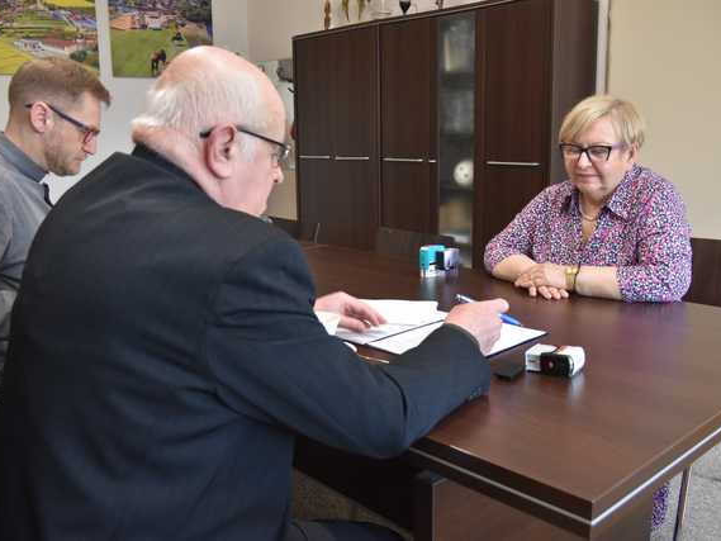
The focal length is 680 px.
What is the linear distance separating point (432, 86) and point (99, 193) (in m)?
3.67

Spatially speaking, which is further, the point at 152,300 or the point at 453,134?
the point at 453,134

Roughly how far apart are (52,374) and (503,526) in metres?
0.80

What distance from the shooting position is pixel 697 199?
3.64m

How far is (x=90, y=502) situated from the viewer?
32.8 inches

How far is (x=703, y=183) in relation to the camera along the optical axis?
361cm

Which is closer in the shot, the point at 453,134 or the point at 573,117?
the point at 573,117

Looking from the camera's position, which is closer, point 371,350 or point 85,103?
point 371,350

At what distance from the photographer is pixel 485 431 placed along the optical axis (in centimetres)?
98

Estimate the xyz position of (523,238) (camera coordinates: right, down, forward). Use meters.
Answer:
(0.54, -0.10, 2.23)

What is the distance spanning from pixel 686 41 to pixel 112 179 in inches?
137

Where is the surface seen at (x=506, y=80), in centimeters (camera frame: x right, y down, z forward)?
(85, -111, 396)

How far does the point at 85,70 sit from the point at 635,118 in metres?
1.69

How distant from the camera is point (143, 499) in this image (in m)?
0.84

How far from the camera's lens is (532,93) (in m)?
3.83

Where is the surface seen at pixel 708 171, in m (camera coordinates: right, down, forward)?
(1.83, -0.52, 3.58)

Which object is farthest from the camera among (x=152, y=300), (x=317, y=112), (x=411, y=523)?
(x=317, y=112)

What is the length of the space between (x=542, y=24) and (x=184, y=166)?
128 inches

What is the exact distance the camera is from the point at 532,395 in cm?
111

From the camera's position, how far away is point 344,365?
2.88 feet

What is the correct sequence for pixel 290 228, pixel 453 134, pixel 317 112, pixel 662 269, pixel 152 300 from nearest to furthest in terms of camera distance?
pixel 152 300
pixel 662 269
pixel 290 228
pixel 453 134
pixel 317 112

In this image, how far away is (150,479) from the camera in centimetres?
84

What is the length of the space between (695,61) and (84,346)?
361 centimetres
